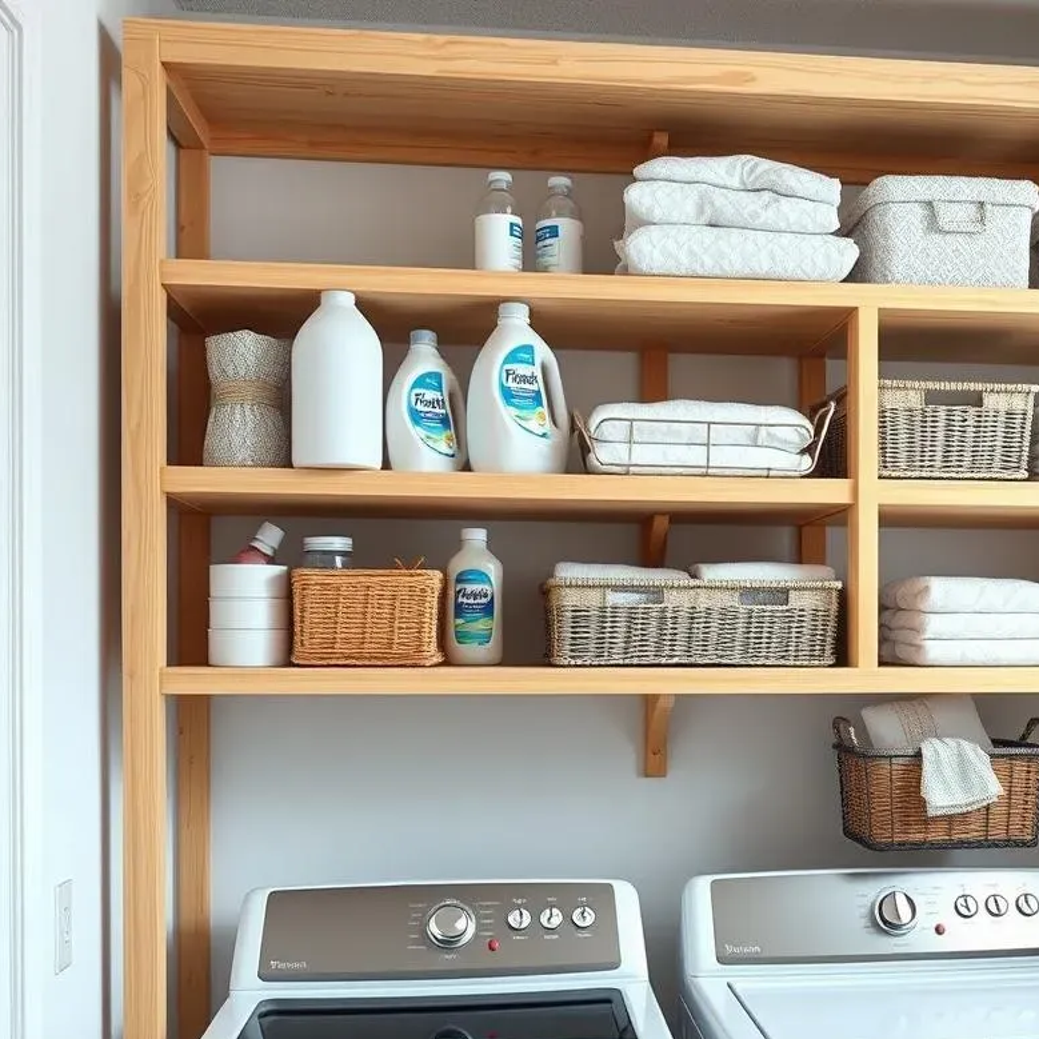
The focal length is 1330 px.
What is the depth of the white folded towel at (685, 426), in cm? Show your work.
Opposite edges: (586, 417), (813, 430)
True span ≈ 34.4 cm
Span in pixels = sqrt((813 - 586)^2 + (430 - 417)^2) = 227 px
Distance from the camera = focal length * true span / span in pixels = 1330 * 34.4 / 227 = 201.6 cm
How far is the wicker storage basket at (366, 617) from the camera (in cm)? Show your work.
Opposite edges: (292, 617), (442, 618)
True span ≈ 22.2 cm
Span in pixels = sqrt((442 - 292)^2 + (618 - 617)^2) = 150 px
Distance from the camera = focal length * true span / span in pixels = 1330 * 22.2 / 150 = 196.8 cm
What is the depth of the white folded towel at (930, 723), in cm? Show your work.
Opposite edges: (864, 727), (982, 722)
True span ≈ 20.2 cm
Span in pixels = sqrt((982 - 864)^2 + (727 - 722)^2) = 118 px
Distance from the camera = focal length * true span / span in pixels = 1330 * 20.2 / 118 = 227.7 cm
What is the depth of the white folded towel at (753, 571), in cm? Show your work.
Opposite edges: (690, 571), (836, 573)
True span ≈ 22.9 cm
Span in pixels = sqrt((836 - 690)^2 + (573 - 571)^2) = 146 px
Distance from the camera = focal length * true span / span in pixels = 1330 * 22.9 / 146 = 208.6 cm
